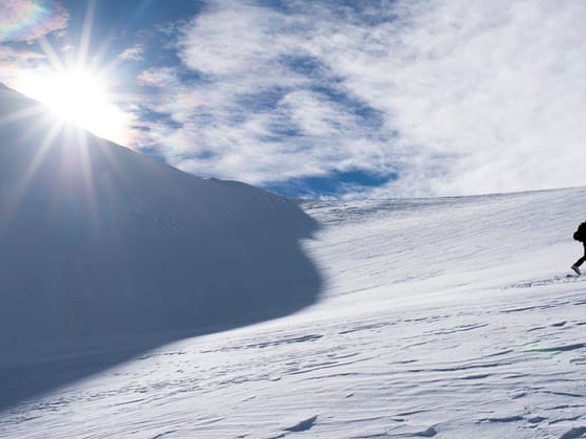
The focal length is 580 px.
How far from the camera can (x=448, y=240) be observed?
25915 millimetres

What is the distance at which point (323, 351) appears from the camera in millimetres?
8757

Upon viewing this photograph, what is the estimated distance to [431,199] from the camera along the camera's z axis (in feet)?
137

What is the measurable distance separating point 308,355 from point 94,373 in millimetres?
5208

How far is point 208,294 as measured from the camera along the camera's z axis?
23441 mm

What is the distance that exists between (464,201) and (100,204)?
22906 millimetres

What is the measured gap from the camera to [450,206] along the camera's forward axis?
36932mm

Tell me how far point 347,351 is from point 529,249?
1421 cm

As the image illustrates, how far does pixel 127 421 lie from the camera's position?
667cm

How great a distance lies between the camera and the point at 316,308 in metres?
18.1

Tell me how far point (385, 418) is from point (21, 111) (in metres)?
41.1

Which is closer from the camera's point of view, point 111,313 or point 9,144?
point 111,313

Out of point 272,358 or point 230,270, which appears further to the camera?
point 230,270

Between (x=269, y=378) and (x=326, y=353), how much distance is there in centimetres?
131

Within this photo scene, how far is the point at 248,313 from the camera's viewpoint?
66.3 ft

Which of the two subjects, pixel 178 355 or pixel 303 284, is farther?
pixel 303 284

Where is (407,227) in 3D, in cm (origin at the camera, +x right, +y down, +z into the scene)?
(615, 45, 3158)

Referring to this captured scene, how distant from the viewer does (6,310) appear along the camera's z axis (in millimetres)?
19063

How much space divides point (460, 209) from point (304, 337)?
1032 inches

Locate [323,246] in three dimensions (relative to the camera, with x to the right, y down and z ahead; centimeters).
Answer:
(161, 147, 3135)

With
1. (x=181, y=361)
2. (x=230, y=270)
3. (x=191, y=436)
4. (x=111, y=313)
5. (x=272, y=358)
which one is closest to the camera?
(x=191, y=436)

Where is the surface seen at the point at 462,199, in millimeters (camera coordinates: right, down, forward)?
(11367, -1349, 39384)

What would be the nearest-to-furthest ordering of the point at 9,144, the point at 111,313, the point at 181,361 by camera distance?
the point at 181,361 < the point at 111,313 < the point at 9,144
